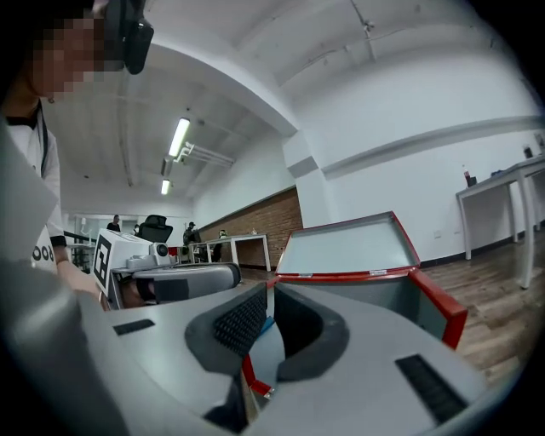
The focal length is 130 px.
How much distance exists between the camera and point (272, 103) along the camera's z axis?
1.289 metres

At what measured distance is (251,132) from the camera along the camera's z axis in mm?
2749

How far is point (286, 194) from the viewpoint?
2.237 m

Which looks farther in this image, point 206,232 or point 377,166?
point 206,232

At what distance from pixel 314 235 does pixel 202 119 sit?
2.894 meters

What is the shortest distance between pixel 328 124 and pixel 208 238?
487.7 cm

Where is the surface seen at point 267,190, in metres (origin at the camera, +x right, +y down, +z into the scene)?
(-0.064, -0.546, 2.379)

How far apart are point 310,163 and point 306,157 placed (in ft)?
0.320

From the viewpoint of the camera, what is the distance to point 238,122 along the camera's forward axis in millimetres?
2326

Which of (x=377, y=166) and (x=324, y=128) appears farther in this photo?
(x=324, y=128)

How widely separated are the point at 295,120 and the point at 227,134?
5.720 feet

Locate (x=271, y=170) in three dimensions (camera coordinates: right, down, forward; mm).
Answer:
(0, -912, 2322)

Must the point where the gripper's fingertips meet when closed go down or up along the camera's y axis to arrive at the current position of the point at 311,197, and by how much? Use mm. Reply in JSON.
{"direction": "up", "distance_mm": 360}

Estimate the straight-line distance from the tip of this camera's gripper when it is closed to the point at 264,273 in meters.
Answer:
2.346

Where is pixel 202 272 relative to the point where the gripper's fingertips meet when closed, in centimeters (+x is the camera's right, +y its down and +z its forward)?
(-5.6, -0.5, -0.2)

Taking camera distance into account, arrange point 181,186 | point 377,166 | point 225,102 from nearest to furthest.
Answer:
1. point 377,166
2. point 225,102
3. point 181,186

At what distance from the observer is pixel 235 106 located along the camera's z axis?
2025 mm

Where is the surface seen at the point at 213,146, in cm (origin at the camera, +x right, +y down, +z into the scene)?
(-154.2, -195.8, 299.5)

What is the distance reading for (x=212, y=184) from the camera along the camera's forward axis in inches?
162.47

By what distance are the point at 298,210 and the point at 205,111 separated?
2695mm

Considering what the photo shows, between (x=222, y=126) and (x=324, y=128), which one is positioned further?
(x=222, y=126)

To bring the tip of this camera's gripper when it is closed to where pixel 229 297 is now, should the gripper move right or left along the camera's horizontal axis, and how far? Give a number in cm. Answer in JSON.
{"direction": "left", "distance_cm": 2.2}

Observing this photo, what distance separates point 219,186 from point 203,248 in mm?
1893

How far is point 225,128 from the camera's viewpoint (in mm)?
2370

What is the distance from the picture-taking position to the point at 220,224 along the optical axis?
152.28 inches

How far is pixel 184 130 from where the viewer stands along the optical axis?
1.939 metres

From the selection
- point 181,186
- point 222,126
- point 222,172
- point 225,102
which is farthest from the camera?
point 181,186
